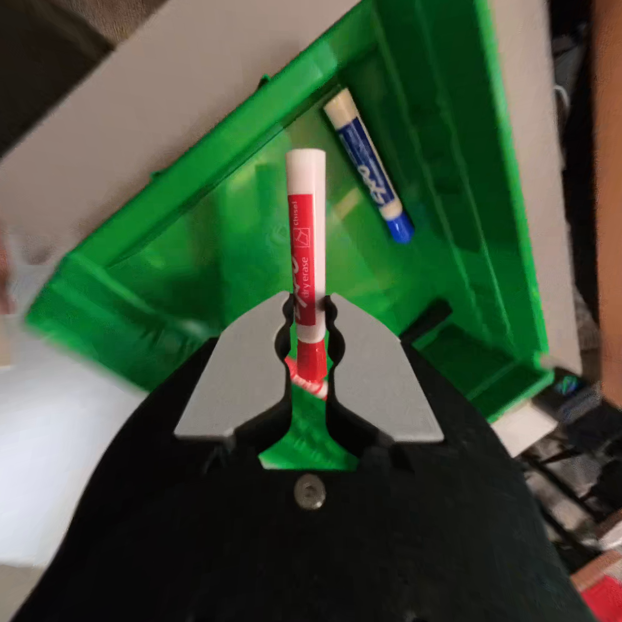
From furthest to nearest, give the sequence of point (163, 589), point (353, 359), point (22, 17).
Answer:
1. point (22, 17)
2. point (353, 359)
3. point (163, 589)

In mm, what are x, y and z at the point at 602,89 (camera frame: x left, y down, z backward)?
(-237, -180, -213)

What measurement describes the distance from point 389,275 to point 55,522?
1.405ft

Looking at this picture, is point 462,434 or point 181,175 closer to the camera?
point 462,434

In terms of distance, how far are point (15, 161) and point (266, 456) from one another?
0.765 feet

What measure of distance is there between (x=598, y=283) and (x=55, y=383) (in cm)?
60.3

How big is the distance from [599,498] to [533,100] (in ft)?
6.158

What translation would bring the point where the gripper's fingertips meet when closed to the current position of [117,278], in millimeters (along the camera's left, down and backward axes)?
(112, -12, -6)

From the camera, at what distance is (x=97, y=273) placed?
0.143 metres

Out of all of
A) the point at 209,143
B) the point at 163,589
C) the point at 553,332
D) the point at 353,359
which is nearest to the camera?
the point at 163,589

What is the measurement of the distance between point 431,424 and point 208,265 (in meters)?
0.188

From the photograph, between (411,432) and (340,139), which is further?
(340,139)

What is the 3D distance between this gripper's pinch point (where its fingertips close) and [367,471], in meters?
0.100

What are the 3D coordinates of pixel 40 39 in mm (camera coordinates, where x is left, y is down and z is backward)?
(250, -251, -241)

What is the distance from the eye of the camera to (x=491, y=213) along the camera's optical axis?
0.153 metres

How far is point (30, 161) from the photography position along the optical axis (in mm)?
154

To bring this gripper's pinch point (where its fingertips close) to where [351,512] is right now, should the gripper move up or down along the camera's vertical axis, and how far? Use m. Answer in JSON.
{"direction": "down", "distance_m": 0.044}

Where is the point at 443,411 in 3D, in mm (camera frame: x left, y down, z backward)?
(-36, 27, -71)

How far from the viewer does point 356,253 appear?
0.772 ft

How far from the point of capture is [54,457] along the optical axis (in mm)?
241

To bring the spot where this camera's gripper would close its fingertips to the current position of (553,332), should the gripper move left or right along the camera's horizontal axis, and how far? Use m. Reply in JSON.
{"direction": "right", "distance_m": 0.348}

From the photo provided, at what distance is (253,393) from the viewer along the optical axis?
7.5cm

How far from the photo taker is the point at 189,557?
1.65 inches

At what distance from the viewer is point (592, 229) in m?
0.302

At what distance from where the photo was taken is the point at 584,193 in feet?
0.926

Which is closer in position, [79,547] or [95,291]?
[79,547]

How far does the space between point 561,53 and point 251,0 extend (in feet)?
0.832
